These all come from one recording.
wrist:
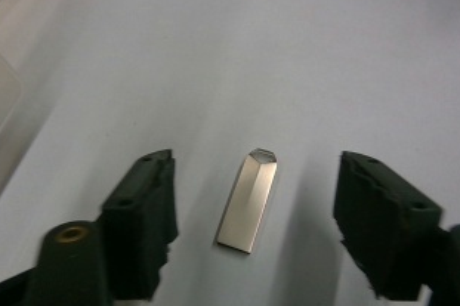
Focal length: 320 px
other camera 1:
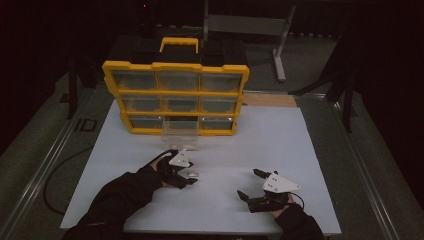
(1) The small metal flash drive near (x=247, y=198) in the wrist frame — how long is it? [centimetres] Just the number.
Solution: 3.9
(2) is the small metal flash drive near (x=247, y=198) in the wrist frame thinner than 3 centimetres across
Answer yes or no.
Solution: Yes
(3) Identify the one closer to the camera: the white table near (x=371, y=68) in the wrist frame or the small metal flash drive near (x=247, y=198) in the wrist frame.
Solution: small metal flash drive
